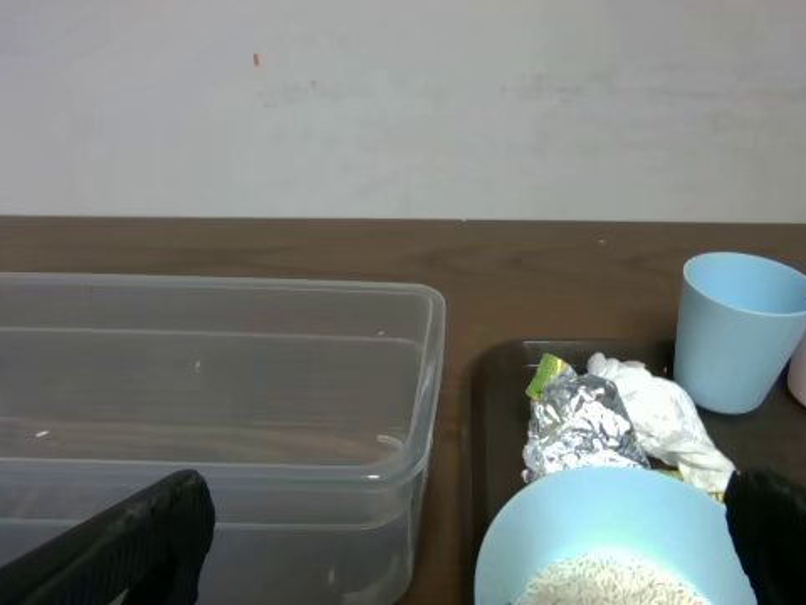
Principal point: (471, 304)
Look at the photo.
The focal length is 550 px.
<question>how far away is the foil from the gripper's fingertips in x, y and z? use centimeters and camera axes x right, y down, z forward, measuring from the fingertips.</question>
<answer>(6.0, 3.8, 19.8)</answer>
